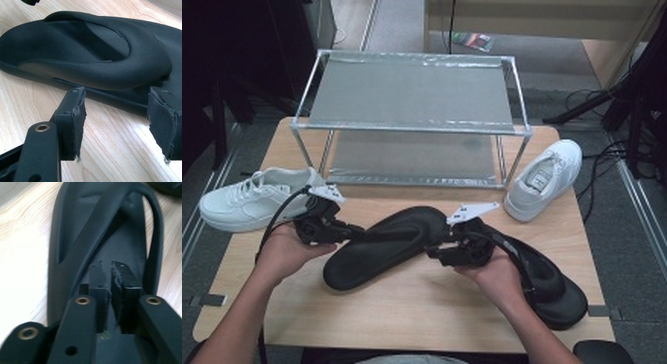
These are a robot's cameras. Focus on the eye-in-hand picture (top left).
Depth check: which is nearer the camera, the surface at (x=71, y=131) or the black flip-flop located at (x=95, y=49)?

the surface at (x=71, y=131)

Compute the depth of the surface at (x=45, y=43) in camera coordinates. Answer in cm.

approx. 20.7 cm

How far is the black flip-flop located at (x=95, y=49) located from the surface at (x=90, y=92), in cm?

approx. 4.5 cm

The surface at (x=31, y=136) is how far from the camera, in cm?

approx. 6.7 cm

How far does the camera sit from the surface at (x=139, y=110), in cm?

approx. 15.6 cm

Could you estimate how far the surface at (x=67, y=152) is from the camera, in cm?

approx. 7.5 cm

